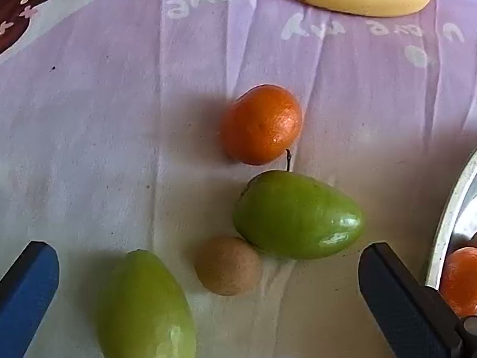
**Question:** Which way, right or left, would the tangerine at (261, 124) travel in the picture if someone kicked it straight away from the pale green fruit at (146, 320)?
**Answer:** right

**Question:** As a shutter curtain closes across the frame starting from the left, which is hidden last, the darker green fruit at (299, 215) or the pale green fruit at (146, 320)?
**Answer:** the darker green fruit

